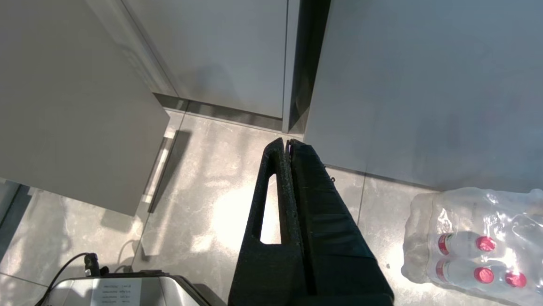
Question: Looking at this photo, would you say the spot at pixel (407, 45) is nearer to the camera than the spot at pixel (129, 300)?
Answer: yep

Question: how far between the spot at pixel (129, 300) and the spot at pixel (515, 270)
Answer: 75.7 cm

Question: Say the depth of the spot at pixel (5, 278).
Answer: 78.0 cm

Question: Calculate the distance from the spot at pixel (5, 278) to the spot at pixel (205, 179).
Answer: 59.3 cm

